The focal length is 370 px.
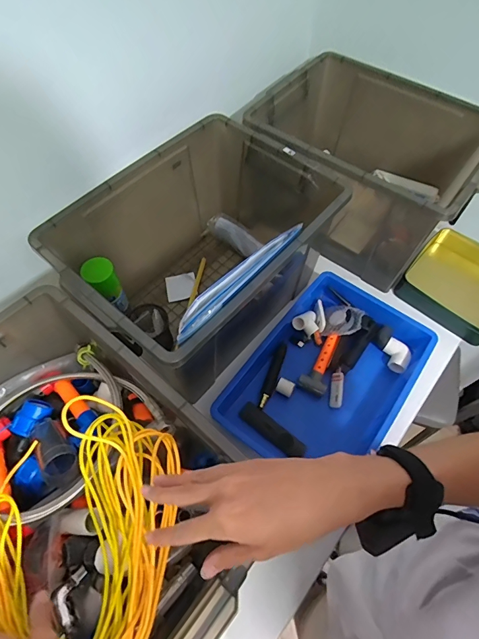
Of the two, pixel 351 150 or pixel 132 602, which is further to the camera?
pixel 351 150

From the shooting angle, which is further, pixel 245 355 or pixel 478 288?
pixel 478 288

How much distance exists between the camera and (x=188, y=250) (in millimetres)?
998

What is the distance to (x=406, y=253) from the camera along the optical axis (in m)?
0.91

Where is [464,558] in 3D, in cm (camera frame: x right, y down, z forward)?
(25.1, 26.7, 41.7)

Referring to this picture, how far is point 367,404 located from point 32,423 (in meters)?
0.63

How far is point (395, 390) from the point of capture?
2.687 ft

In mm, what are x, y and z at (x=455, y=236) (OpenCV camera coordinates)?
(563, -216, 972)

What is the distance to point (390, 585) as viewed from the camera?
0.44m

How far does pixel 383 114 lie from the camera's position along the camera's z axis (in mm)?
961

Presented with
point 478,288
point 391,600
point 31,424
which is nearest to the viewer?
point 391,600

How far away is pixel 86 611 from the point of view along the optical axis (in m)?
0.45

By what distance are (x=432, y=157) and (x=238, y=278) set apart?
74.2cm

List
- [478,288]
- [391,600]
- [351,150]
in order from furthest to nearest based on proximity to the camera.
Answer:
[351,150] > [478,288] > [391,600]

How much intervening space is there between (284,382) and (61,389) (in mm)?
431

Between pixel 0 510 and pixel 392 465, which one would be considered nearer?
pixel 392 465

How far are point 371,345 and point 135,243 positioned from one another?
0.58m

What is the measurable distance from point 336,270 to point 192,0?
88.4cm

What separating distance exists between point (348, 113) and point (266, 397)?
795 mm

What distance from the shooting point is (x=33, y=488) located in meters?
0.53

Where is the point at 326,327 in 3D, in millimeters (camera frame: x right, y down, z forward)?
(198, 19, 846)

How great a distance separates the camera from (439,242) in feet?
3.29

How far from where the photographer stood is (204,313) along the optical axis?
54.5 cm
